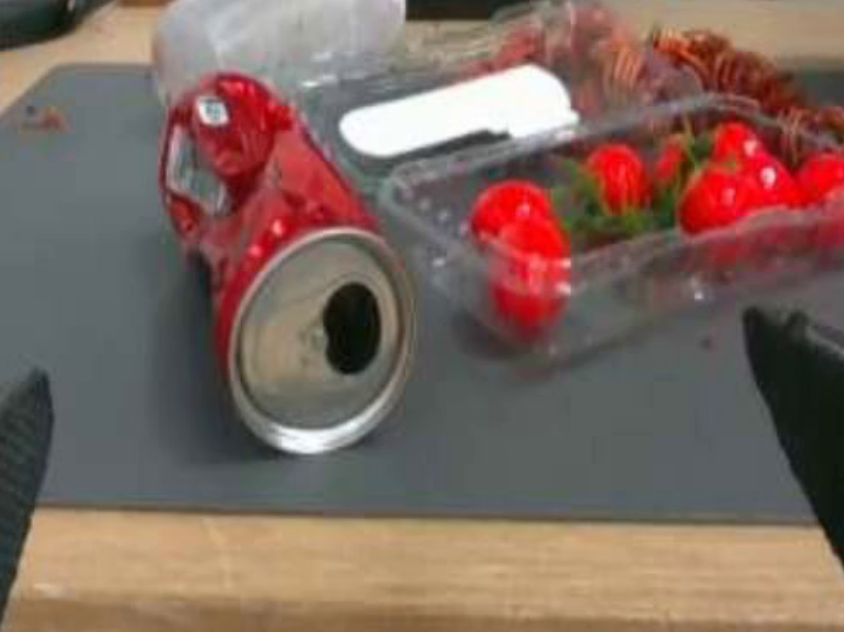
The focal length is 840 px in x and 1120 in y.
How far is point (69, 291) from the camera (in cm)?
32.1
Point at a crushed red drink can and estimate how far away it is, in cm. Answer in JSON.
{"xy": [308, 287], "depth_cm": 22.3}
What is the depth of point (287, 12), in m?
0.453
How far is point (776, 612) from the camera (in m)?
0.193
